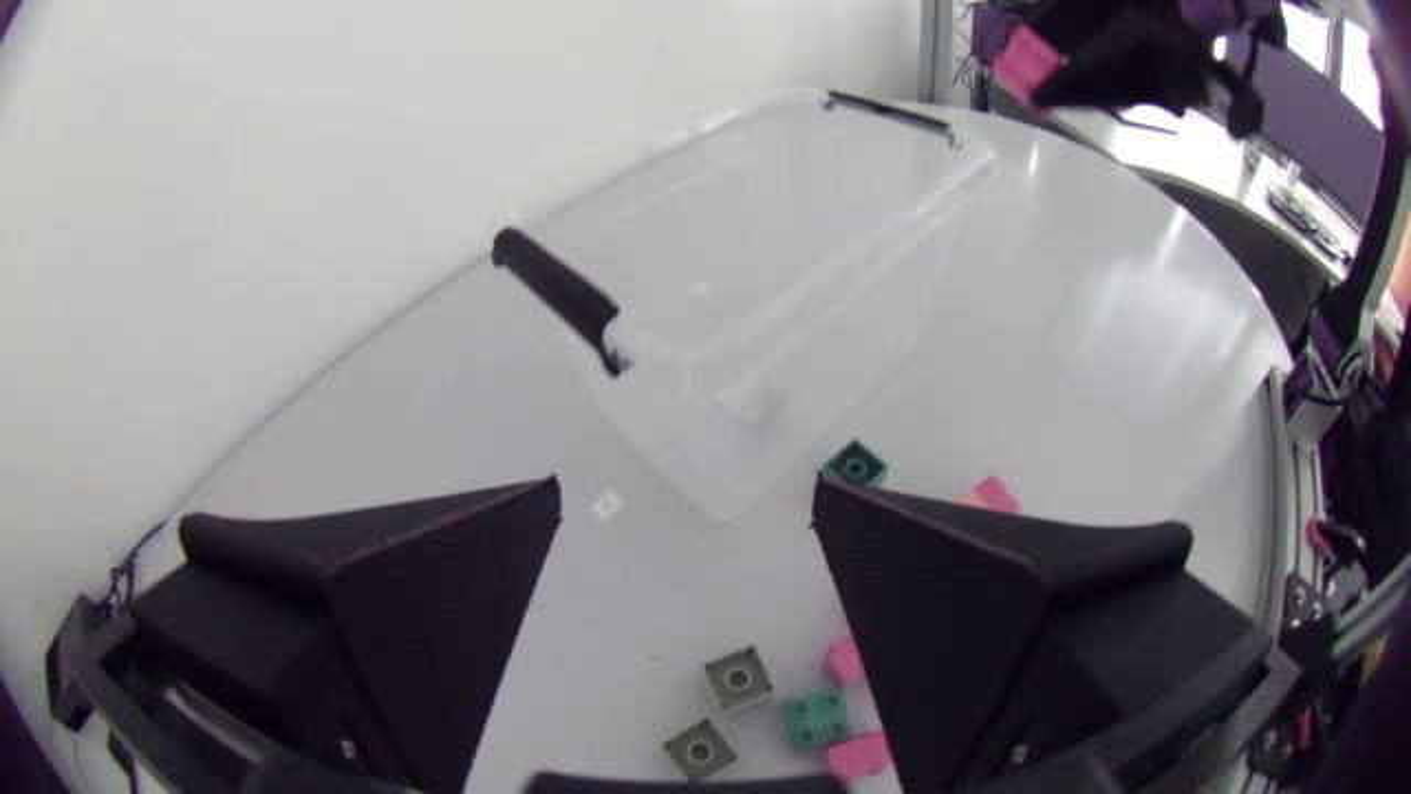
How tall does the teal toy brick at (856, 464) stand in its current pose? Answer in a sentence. In this pose, the height of the teal toy brick at (856, 464) is 21 mm.
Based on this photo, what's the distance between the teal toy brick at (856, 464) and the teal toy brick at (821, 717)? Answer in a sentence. The distance of the teal toy brick at (856, 464) from the teal toy brick at (821, 717) is about 159 mm.
